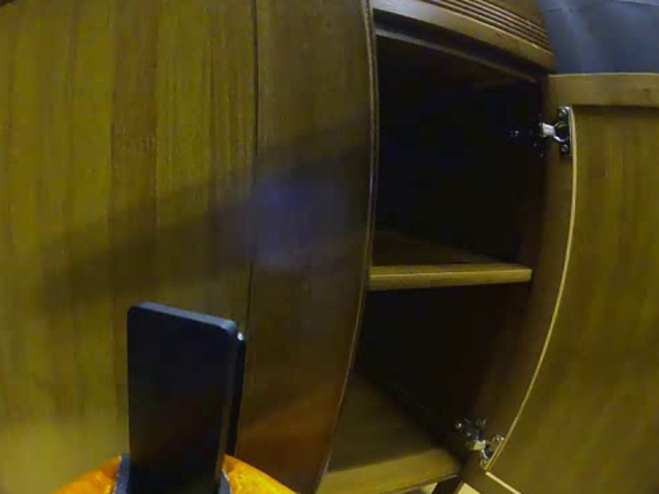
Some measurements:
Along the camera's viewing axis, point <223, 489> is 103mm out.
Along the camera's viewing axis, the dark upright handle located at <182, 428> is 102mm out.
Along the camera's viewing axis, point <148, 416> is 104mm out.
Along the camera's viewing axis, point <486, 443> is 463mm out.
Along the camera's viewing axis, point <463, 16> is 333mm out.
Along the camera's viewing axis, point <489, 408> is 474mm out.
